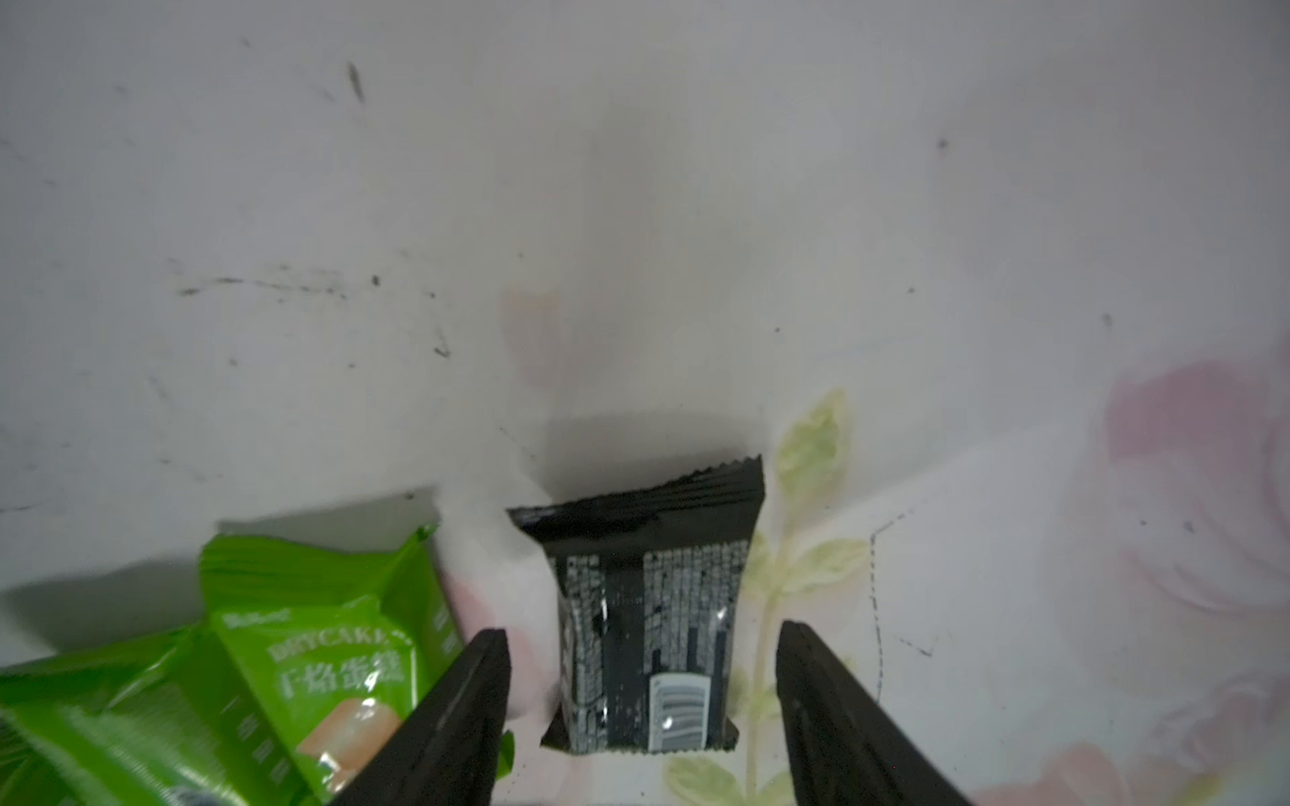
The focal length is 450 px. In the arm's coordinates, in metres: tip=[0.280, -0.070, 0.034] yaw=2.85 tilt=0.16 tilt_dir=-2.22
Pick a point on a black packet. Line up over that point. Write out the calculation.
Black packet: pixel (650, 592)
Going straight down, the gripper lands at: (639, 628)
Gap right in the image ≈ 0.002 m
Gap up in the image ≈ 0.009 m
Image right, in the arm's axes = (cos(yaw), sin(yaw)) = (cos(2.85), sin(2.85)) = (-0.958, 0.287)
Image up, in the arm's axes = (-sin(yaw), cos(yaw)) = (-0.287, -0.958)
Move = gap right · image right + gap up · image up = 0.002 · (-0.958, 0.287) + 0.009 · (-0.287, -0.958) = (-0.004, -0.008) m
Goal = tip + move = (0.280, -0.070) + (-0.004, -0.008) = (0.276, -0.078) m
Distance to move = √((-0.004)² + (-0.008)²) = 0.009 m
Lined up before moving (within 0.02 m)? 0.009 < 0.02, so yes
